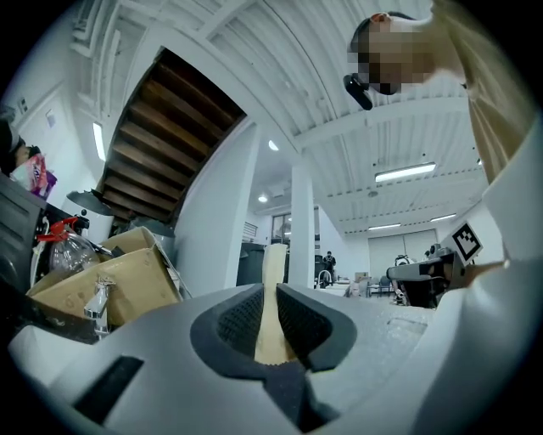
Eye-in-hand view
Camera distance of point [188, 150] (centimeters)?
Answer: It's 142.8 centimeters away.
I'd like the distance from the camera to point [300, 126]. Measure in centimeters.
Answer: Maybe 158.8 centimeters.
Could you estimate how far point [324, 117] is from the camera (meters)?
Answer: Its depth is about 1.411 meters.
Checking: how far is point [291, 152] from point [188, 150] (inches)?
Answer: Straight line: 56.6 inches.
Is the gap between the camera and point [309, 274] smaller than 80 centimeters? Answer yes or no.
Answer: No.
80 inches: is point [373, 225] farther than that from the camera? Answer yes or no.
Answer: Yes.
